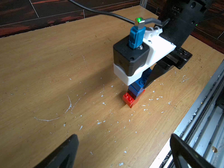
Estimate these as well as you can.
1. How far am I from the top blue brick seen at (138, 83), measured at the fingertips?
about 13.2 centimetres
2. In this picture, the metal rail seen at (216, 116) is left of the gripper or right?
right
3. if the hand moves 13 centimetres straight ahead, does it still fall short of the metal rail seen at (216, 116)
yes
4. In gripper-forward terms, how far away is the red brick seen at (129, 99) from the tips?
about 14.8 centimetres
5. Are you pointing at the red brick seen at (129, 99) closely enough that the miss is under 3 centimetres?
no
